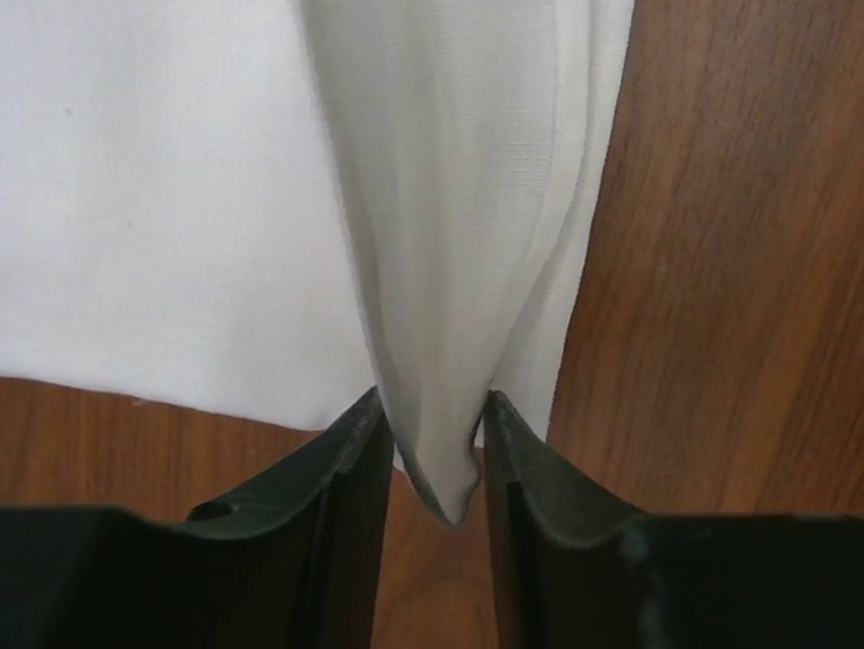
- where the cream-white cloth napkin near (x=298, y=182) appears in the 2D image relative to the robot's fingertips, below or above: Above.
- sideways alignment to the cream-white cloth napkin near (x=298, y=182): 4.4 cm to the left.
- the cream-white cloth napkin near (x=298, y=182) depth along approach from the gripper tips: 6.2 cm.
